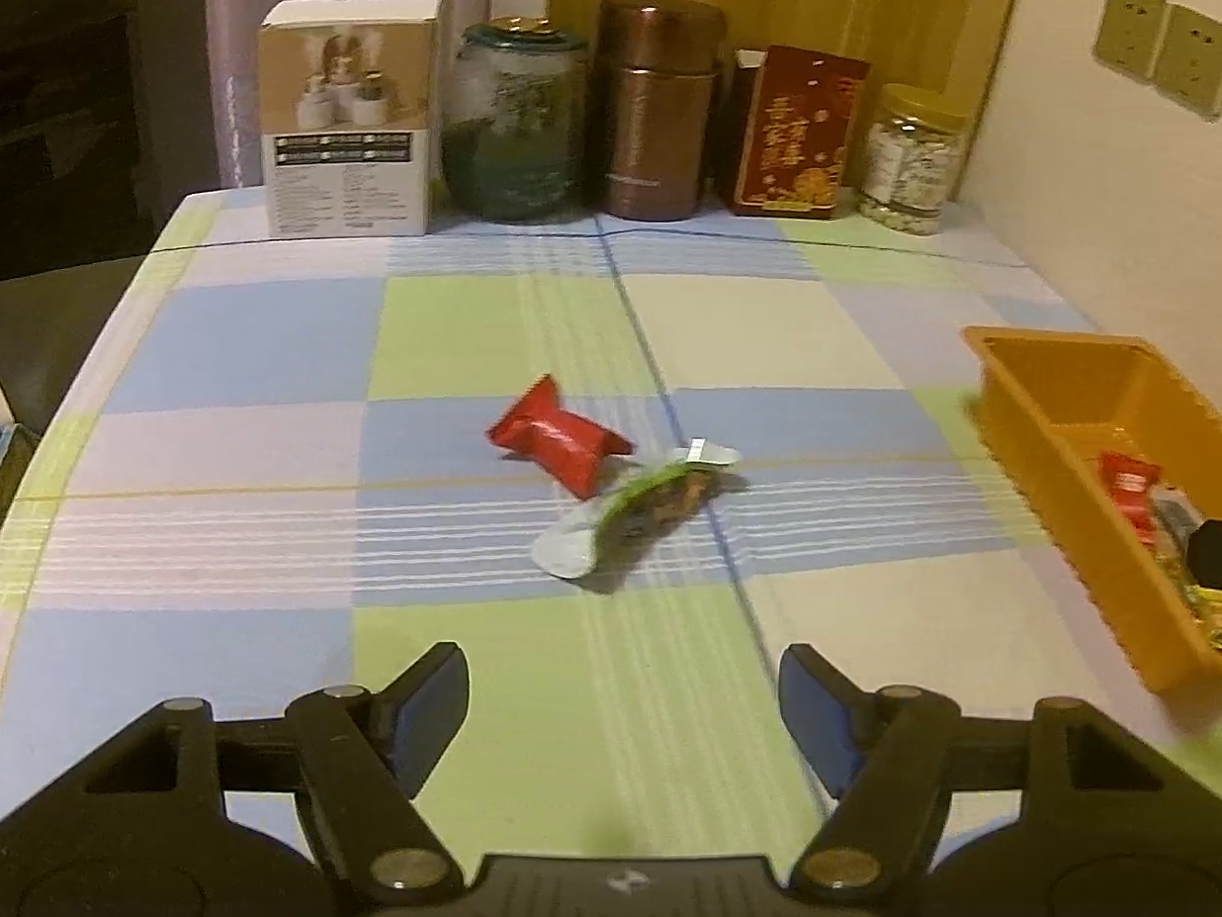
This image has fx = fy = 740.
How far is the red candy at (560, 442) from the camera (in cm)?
38.9
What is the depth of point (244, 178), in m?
1.242
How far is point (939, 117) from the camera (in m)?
0.613
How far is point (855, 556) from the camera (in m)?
0.366
